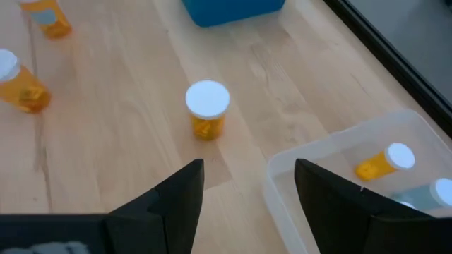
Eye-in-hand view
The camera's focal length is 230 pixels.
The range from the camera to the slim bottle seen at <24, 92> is 25.6 cm.
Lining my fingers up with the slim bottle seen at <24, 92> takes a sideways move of 24.1 cm to the left.
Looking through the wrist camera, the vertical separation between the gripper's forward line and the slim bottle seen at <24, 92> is 0.4 cm up.
